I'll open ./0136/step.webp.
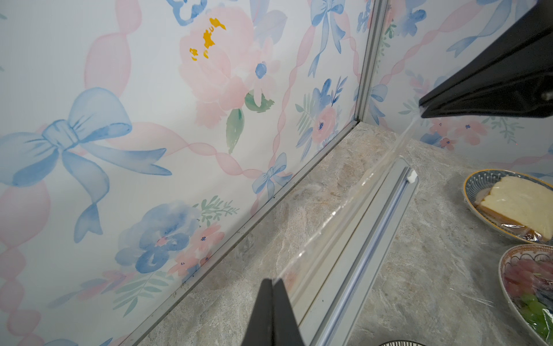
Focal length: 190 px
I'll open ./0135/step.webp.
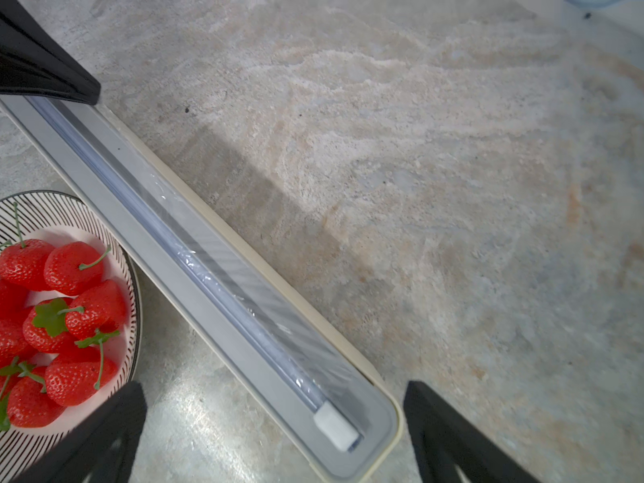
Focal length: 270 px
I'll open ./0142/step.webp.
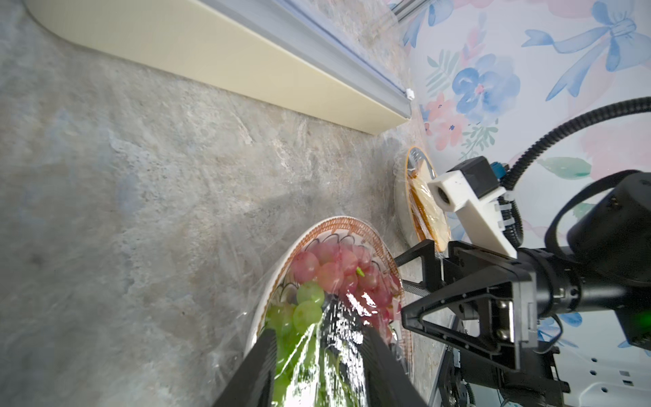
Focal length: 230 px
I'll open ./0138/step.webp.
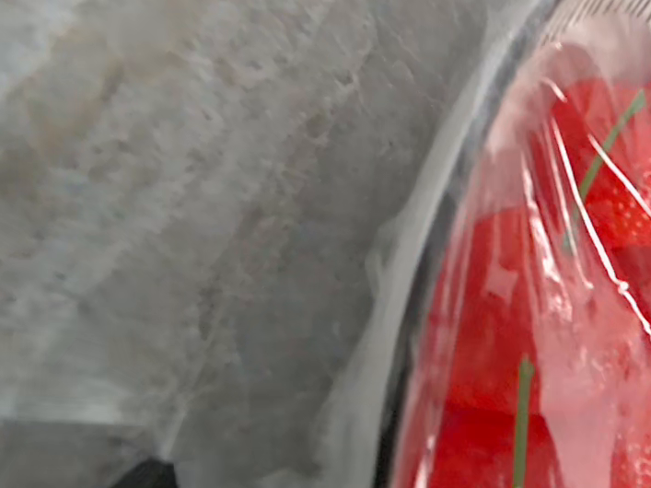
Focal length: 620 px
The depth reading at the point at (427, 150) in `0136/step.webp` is 64.1 centimeters.
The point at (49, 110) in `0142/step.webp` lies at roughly 10.3 centimeters from the camera.
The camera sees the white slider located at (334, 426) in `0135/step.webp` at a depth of 13.8 centimeters.
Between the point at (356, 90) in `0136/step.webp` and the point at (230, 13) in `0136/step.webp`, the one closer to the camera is the point at (230, 13) in `0136/step.webp`.
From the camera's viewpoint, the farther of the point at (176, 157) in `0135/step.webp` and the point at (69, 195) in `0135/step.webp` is the point at (176, 157) in `0135/step.webp`.
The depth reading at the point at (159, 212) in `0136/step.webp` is 35.8 centimeters.
